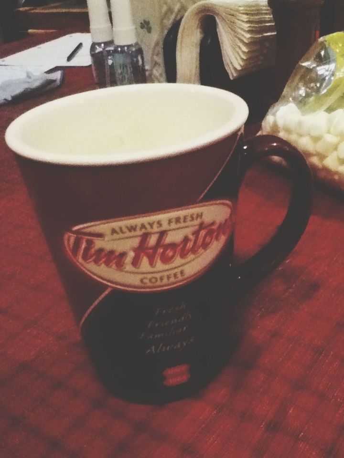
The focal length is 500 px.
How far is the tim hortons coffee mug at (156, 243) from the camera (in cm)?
23.9
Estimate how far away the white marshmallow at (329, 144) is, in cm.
42.3
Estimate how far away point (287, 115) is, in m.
0.468
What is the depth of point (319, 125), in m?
0.429
